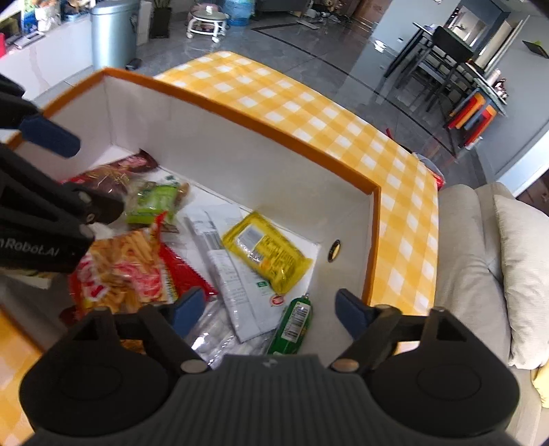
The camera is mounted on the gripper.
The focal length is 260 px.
[request] Facing the lens head-on, would the bin at (119, 37) be off to your left or right?
[reply] right
[request] Would you be wrong to say the bin at (119, 37) is in neither the centre nor the left of the picture?
[reply] yes
